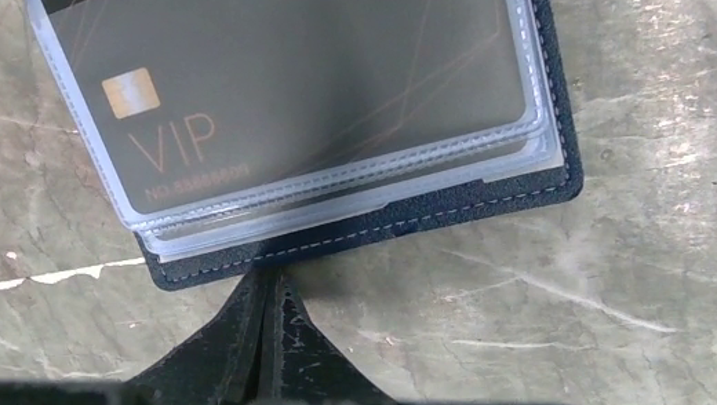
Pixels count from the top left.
From the viewpoint of this photo, the point at (688,97) is 125 mm away.
Of the point at (105,320) and the point at (615,171), the more remote from the camera is the point at (105,320).
The extra depth of the point at (7,320) over the point at (702,199) is 34 mm.
Relative to the camera, the point at (275,79) sits at a depth of 115 mm.
In camera coordinates, the point at (131,55) has a depth of 112 mm.
The distance of the point at (105,320) from the point at (275,79) is about 92 mm.
